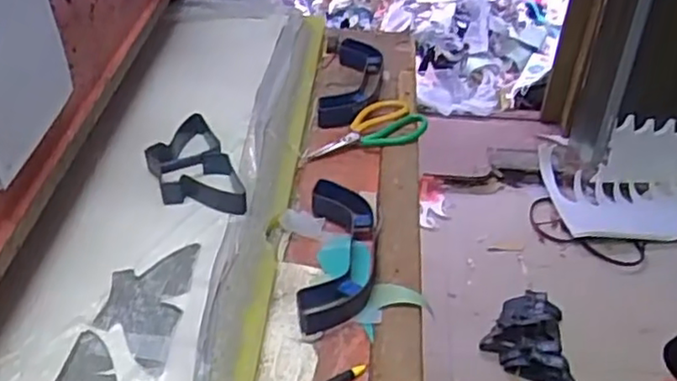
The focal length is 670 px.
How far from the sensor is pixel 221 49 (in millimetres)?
1280

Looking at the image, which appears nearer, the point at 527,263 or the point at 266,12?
the point at 266,12

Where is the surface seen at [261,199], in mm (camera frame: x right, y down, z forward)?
(-100, 12, 878)

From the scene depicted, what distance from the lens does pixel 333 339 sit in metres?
0.726

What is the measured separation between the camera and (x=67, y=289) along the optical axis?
0.726 m

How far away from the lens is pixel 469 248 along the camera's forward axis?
2.203m

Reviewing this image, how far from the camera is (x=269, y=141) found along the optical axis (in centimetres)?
98.3

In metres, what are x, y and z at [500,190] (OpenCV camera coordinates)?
(0.599, 0.002, 2.491)

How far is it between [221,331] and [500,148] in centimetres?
212.9

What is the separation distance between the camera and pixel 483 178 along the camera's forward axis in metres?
2.519

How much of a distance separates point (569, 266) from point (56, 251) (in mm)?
1741

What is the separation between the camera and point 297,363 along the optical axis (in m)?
0.698

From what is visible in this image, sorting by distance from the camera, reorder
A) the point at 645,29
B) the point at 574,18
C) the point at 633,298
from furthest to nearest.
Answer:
the point at 574,18, the point at 645,29, the point at 633,298

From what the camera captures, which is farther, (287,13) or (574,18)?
(574,18)

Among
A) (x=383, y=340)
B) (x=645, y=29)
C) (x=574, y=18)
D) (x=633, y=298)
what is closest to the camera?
(x=383, y=340)

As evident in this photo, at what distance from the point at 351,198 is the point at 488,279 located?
133.1 centimetres

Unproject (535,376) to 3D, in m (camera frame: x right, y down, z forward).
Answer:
(0.523, 0.494, 1.786)

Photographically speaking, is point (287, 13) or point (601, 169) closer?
point (287, 13)

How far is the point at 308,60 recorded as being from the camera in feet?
3.853

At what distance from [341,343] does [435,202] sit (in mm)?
1717

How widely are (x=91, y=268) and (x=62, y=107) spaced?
18.5 centimetres

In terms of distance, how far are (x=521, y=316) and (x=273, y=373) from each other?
1.356 m

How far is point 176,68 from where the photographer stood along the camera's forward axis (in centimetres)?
123.0
